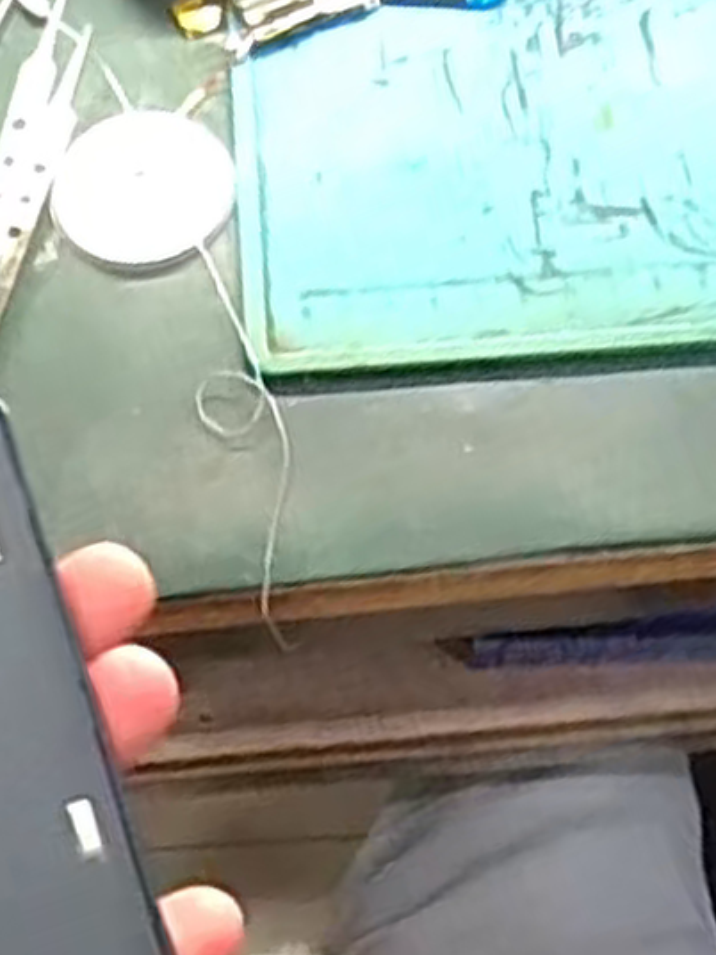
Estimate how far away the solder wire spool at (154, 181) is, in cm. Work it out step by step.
Opposite edges: (50, 191), (235, 191)
True size ≈ 4.6 cm
Size in the image = 235 - 50 = 185 px
Focal length ≈ 1350 px
Distance from the camera = focal length · true size / size in the image = 1350 · 4.6 / 185 = 33.6 cm
